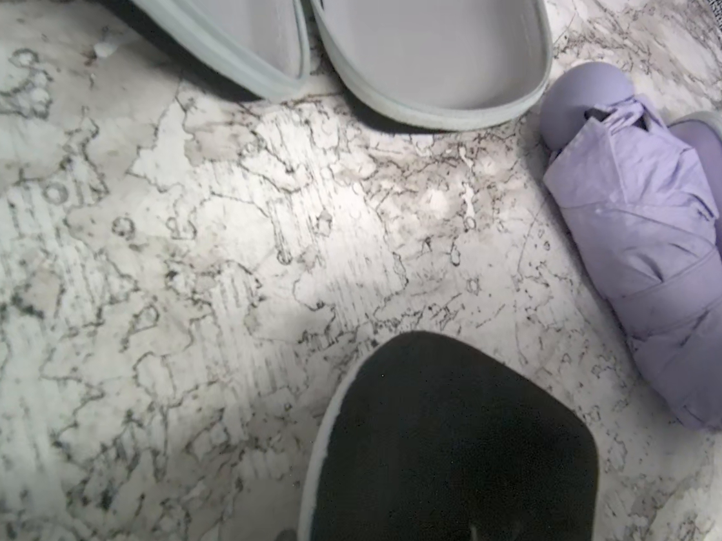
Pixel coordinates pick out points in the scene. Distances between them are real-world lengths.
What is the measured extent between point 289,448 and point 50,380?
0.055 meters

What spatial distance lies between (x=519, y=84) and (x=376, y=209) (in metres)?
0.069

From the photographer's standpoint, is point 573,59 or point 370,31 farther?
point 573,59

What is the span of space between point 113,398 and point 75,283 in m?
0.026

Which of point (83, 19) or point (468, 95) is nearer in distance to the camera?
point (83, 19)

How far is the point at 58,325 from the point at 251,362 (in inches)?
1.68

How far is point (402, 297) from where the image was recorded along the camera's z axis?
0.145m

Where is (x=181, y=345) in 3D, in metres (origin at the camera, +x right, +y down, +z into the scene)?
(-0.044, 0.018, 0.106)

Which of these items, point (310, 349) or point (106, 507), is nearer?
point (106, 507)

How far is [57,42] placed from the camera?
114 millimetres

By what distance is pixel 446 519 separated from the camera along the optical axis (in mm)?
83

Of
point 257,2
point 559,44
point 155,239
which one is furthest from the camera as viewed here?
point 559,44

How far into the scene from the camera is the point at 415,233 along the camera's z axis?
0.514 feet

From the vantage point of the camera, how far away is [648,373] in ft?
0.648

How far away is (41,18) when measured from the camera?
11.4cm

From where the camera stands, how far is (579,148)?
187 millimetres

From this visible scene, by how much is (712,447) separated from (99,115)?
303 millimetres

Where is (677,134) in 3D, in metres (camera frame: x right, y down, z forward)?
(0.146, -0.058, 0.202)

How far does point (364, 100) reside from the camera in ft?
0.502

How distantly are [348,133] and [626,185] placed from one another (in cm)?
11.9

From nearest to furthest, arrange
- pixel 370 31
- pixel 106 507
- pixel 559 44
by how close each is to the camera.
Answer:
1. pixel 106 507
2. pixel 370 31
3. pixel 559 44

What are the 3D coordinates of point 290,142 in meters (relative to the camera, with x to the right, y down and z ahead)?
(-0.022, -0.037, 0.140)

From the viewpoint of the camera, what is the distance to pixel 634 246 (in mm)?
185
